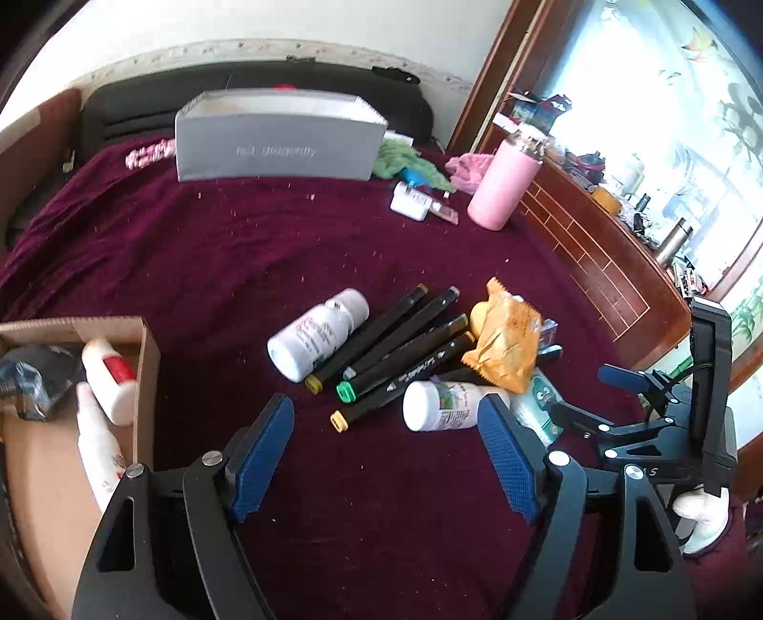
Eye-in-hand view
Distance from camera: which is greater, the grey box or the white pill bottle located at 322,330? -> The grey box.
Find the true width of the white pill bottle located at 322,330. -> 3.3 centimeters.
